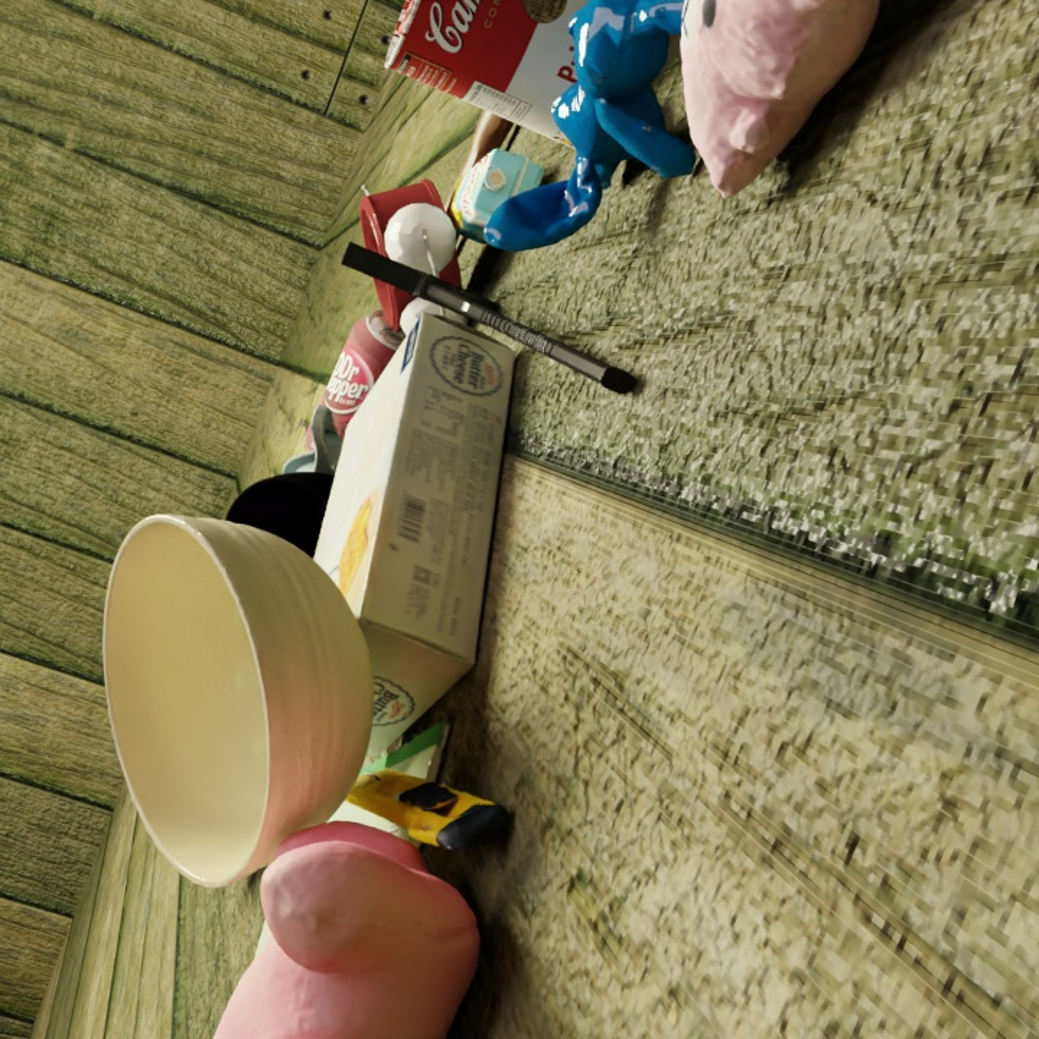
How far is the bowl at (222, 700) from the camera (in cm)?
54.9
